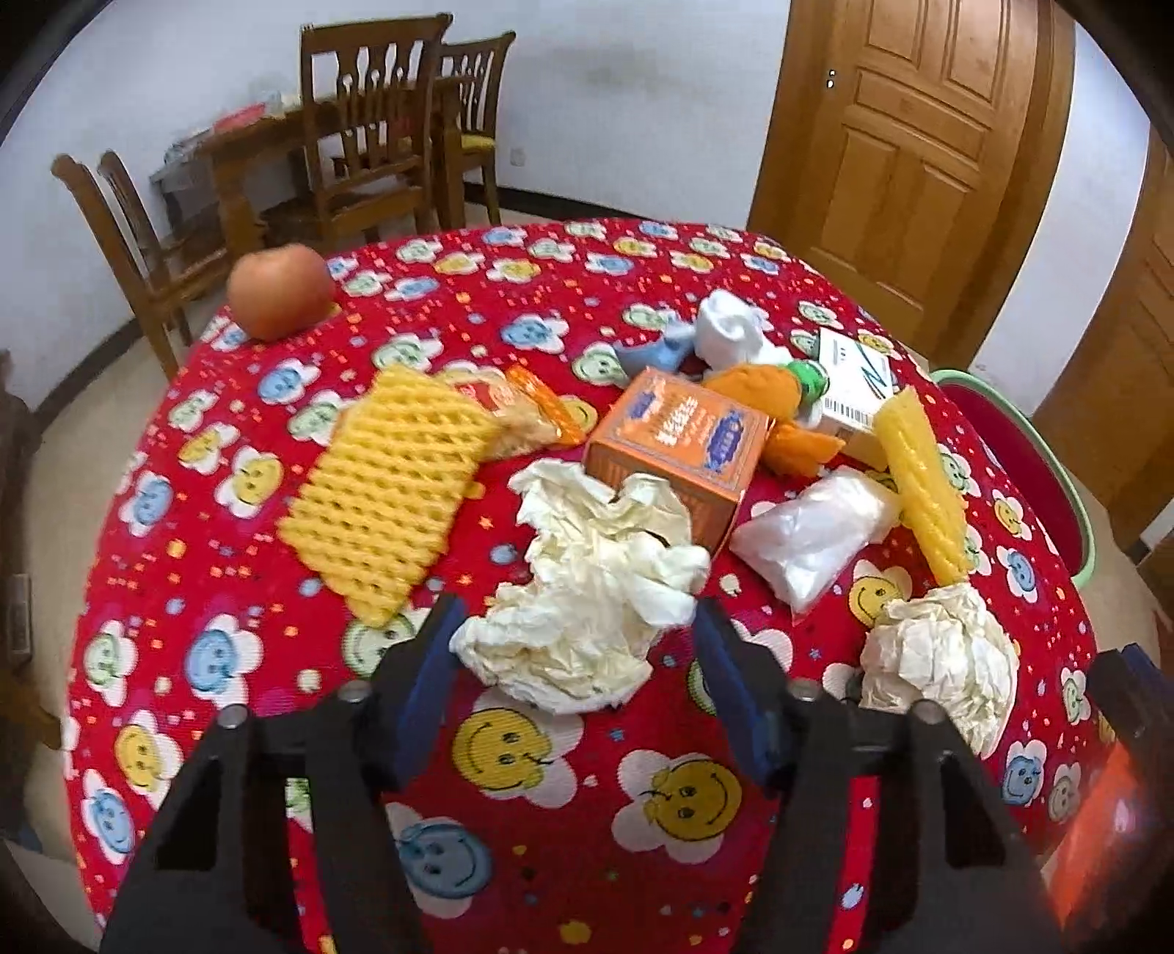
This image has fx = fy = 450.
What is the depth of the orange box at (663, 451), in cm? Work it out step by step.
Real size ≈ 4.7 cm
Endpoints: (600, 424), (746, 487)
Apparent size = √((746 - 600)² + (487 - 424)²) = 159 px
Depth = focal length · real size / apparent size = 450 · 4.7 / 159 = 13.3 cm
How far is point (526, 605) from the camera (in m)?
0.107
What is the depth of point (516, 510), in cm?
16.8
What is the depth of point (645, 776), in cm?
10.9
